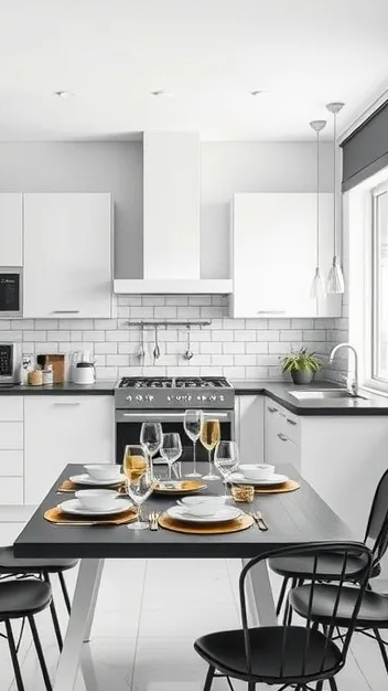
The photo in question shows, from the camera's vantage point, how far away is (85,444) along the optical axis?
19.7ft

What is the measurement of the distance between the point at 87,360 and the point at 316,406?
2226 millimetres

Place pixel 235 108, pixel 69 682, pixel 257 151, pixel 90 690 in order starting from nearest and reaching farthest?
pixel 69 682 < pixel 90 690 < pixel 235 108 < pixel 257 151

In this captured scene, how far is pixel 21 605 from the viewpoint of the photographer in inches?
113

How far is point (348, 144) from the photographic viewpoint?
6207mm

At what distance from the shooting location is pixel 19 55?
4.43 meters

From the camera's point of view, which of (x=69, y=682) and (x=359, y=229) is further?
(x=359, y=229)

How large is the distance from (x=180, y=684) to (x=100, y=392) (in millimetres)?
2884

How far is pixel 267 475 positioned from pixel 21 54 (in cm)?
247

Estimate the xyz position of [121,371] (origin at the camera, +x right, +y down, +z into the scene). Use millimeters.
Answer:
(-553, 199, 6731)

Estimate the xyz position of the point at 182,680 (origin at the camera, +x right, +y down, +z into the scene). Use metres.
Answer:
(-0.04, 1.29, 3.37)

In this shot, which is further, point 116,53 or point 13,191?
point 13,191

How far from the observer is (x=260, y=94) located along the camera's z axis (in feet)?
17.2

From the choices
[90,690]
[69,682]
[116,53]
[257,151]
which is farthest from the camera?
[257,151]

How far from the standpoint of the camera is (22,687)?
9.01ft

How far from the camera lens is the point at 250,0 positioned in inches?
148

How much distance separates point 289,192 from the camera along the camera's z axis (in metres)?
6.60

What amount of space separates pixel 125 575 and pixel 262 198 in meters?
2.86

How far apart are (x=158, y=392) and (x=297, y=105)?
80.6 inches

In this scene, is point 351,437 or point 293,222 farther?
point 293,222

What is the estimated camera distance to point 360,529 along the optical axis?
493 cm

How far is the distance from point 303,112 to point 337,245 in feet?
3.45

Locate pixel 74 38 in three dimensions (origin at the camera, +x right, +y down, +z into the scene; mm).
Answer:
(-565, -1447, 4186)
